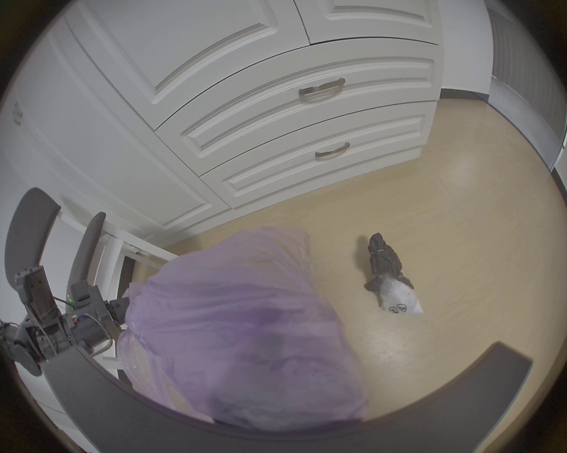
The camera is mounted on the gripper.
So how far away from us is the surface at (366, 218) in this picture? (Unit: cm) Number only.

46

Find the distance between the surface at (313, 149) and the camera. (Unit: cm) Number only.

41

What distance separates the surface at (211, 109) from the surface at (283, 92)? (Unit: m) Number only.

0.16

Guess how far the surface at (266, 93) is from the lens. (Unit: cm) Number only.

26

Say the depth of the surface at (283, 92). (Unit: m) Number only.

0.27

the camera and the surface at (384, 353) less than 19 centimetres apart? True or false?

False.

